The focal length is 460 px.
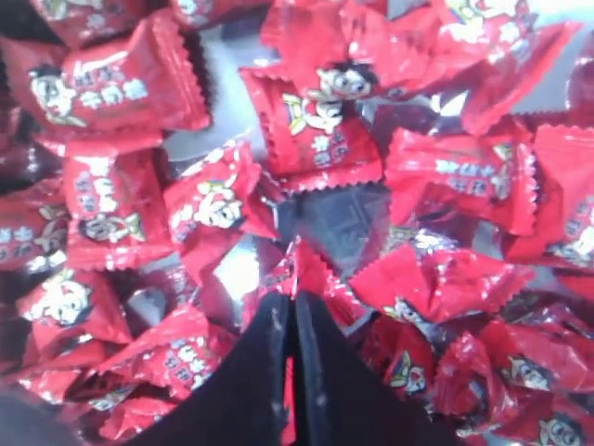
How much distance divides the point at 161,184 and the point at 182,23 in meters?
0.040

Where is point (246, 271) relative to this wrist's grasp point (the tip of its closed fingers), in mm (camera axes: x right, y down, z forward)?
(-14, -12, 13)

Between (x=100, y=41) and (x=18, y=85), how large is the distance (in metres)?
0.022

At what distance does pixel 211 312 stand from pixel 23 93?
0.072m

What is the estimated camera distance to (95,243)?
119 millimetres

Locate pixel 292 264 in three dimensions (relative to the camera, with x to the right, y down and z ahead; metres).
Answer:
(-0.001, 0.017, 0.124)

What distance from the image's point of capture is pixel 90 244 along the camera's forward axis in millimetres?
119

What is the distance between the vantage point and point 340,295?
5.09 inches

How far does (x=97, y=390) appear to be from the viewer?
0.126 metres

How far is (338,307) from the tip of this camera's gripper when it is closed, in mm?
16

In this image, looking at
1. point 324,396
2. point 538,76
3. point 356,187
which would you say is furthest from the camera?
point 356,187

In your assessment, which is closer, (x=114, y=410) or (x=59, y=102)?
(x=59, y=102)

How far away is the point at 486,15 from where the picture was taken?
93mm

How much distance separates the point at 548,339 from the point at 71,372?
4.95 inches

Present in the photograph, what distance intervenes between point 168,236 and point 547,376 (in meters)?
0.106

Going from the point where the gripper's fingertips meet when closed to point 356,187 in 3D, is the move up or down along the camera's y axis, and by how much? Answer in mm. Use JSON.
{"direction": "up", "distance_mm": 36}

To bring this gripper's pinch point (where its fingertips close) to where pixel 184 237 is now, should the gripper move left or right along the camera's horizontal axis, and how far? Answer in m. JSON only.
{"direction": "left", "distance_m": 0.026}

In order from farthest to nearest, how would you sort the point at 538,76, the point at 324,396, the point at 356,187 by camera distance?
the point at 356,187 → the point at 538,76 → the point at 324,396

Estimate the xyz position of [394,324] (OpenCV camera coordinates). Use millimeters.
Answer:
(29, 35, 134)

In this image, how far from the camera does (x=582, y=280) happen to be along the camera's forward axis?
125mm

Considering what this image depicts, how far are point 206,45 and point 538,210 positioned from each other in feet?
0.300

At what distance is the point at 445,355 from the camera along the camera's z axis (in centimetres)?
13.1

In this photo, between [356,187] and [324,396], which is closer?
[324,396]

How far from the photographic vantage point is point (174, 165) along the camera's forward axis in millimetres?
122

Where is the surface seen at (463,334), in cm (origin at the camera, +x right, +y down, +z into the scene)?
(4.7, 3.6, 12.8)

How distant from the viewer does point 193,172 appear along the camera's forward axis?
117mm

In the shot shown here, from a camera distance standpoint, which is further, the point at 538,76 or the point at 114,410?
the point at 114,410
